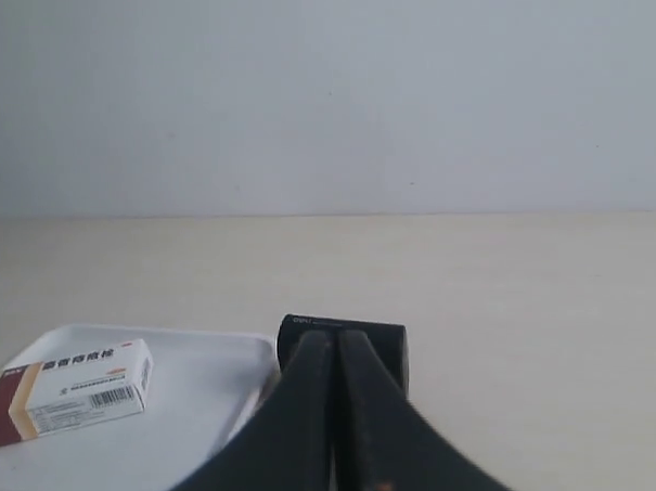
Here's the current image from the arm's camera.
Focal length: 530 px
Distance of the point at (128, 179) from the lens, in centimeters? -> 81cm
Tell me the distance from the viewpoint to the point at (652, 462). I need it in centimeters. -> 34cm
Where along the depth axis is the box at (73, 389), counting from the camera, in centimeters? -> 44cm
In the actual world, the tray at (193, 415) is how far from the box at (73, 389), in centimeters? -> 10cm
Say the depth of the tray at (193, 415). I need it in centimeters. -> 43cm
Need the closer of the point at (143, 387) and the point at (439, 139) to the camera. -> The point at (143, 387)
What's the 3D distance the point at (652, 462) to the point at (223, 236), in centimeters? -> 53cm
